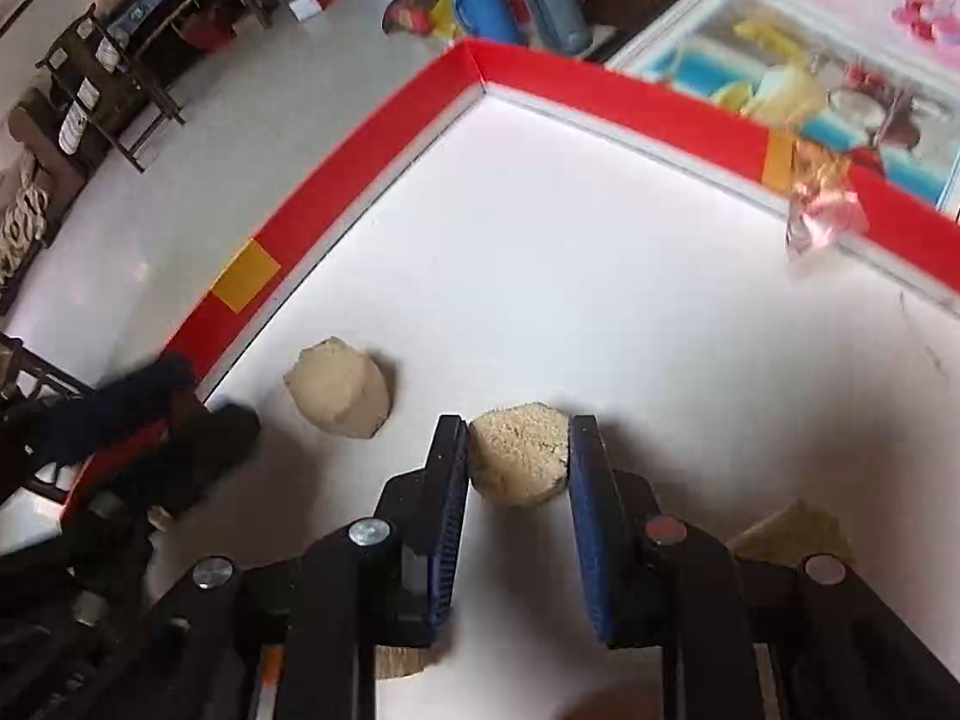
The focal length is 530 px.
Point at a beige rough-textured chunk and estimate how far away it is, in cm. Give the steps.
Location: (519, 463)
Opposite edges: (518, 405), (518, 507)
Size in the image = 507 − 405 = 102 px
Actual size ≈ 2.4 cm
Depth = focal length × actual size ÷ size in the image = 530 × 2.4 ÷ 102 = 12.5 cm
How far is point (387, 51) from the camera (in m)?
1.934
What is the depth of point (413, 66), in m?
1.785
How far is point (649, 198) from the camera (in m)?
0.161
